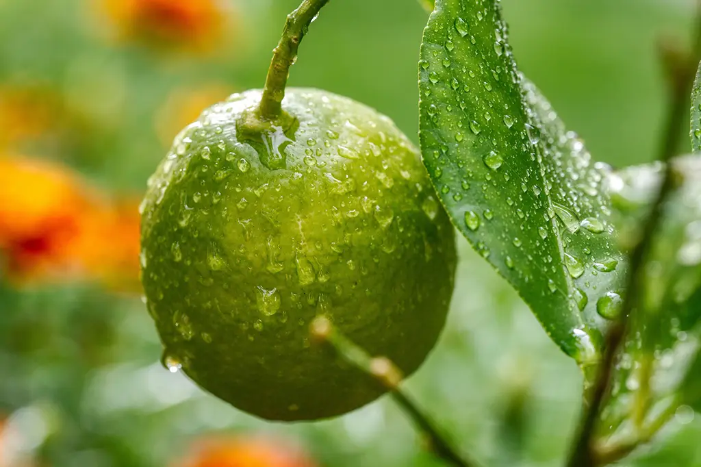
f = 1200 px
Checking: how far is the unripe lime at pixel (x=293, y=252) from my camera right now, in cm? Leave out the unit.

15.7

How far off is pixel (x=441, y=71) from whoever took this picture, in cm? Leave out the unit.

15.2

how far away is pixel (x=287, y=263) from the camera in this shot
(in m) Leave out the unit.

0.157

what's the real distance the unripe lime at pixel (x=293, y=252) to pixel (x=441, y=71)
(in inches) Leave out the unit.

1.2

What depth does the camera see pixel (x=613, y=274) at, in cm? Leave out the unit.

15.3

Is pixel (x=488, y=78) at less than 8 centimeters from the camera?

No

